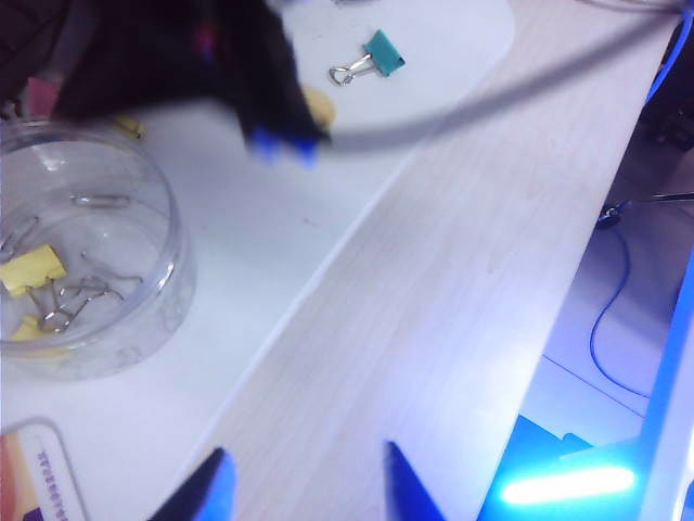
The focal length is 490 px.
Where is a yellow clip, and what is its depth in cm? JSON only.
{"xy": [39, 265], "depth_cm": 24.1}
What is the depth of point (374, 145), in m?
0.310
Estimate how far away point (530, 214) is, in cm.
38.4
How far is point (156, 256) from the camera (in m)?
0.258
